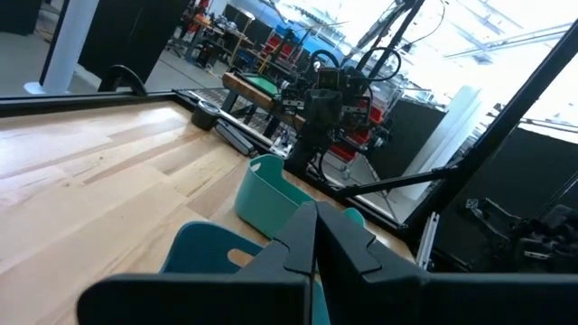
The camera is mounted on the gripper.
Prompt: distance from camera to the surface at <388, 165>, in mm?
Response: Close to 4856mm.

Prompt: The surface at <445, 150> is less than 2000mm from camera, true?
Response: No.

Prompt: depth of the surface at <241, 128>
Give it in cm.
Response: That's 81.7cm.

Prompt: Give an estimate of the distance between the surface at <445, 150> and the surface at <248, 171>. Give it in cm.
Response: Best guess: 403.4cm.

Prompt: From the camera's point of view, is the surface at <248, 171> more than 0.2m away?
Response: Yes.

